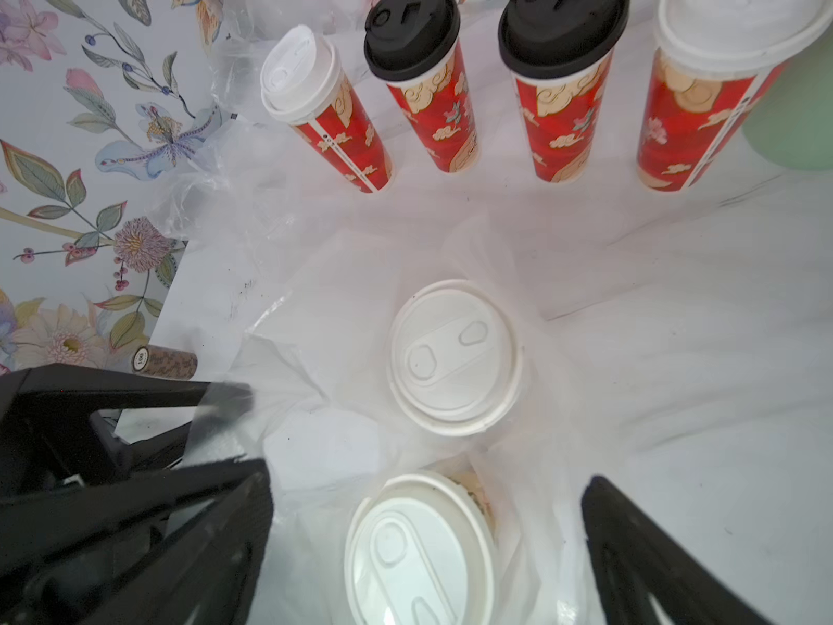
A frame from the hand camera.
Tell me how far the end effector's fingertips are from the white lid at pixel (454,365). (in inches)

I'd put it at 4 in.

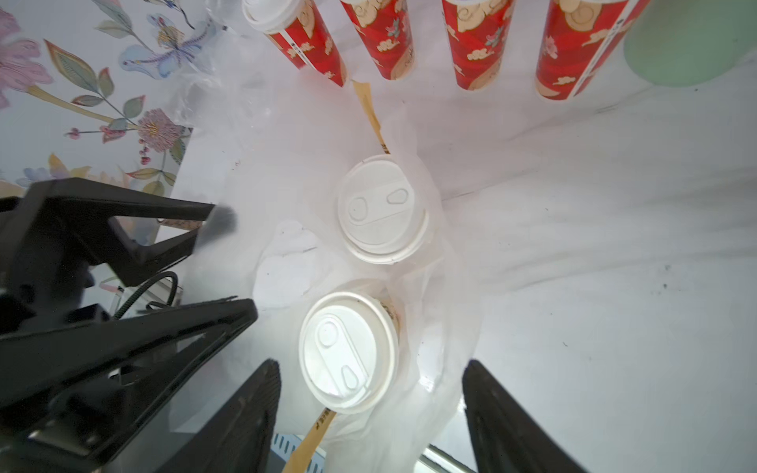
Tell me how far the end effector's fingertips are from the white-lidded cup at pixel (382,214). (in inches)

I'd put it at 5 in.

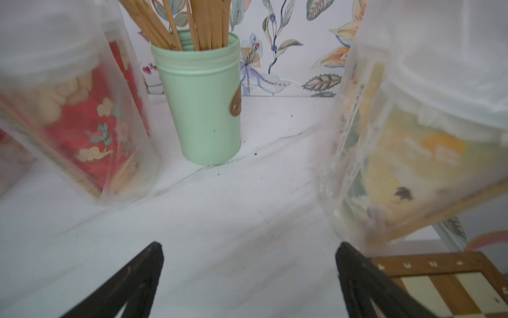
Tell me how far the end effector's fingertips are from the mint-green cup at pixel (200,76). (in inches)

I'd put it at 6 in.

